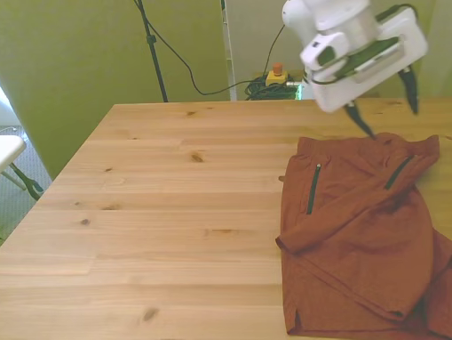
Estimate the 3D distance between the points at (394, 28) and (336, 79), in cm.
11.8
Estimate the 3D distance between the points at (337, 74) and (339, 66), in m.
0.02
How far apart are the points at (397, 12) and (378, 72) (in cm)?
9.6
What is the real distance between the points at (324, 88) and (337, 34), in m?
0.09
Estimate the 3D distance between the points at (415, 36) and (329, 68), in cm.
14.8
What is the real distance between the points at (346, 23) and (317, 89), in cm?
10.9
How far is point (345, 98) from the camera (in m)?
0.58
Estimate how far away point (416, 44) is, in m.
0.56
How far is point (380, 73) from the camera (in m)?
0.57
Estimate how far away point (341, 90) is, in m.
0.57
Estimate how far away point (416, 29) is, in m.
0.55
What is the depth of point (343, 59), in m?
0.55
